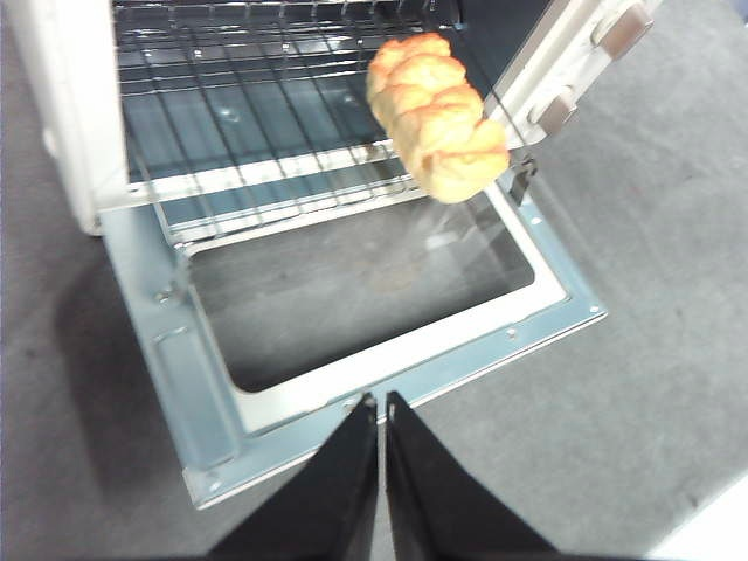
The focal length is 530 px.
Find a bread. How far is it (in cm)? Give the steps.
Pixel: (422, 98)
Edge pixels: (394, 140), (474, 90)
Size in the image = √((474 - 394)² + (140 - 90)²) = 94 px
Actual size ≈ 5.4 cm
Depth = focal length × actual size / size in the image = 530 × 5.4 / 94 = 30.4 cm
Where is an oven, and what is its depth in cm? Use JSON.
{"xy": [295, 279], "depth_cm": 35.9}
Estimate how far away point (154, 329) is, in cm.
27.1
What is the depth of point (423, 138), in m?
0.30
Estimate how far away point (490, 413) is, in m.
0.36
